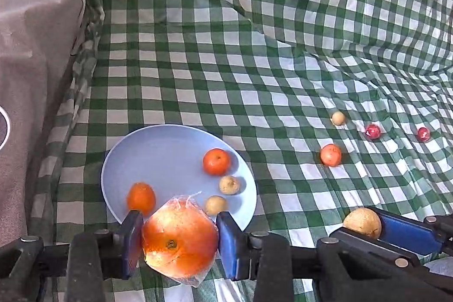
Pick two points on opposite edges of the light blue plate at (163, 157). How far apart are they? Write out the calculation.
Real span ≈ 19.5 cm
Edge pixels: (101, 171), (253, 179)
Span in pixels = √((253 - 101)² + (179 - 171)²) = 152 px
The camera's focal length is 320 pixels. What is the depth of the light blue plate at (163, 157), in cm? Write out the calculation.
Distance = focal length · real span / span in pixels = 320 · 19.5 / 152 = 41.1 cm
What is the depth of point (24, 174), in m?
0.276
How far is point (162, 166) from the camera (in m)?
0.423
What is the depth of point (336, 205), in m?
0.429
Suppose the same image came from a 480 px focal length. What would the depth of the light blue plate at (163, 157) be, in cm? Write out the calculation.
Distance = focal length · real span / span in pixels = 480 · 19.5 / 152 = 61.6 cm
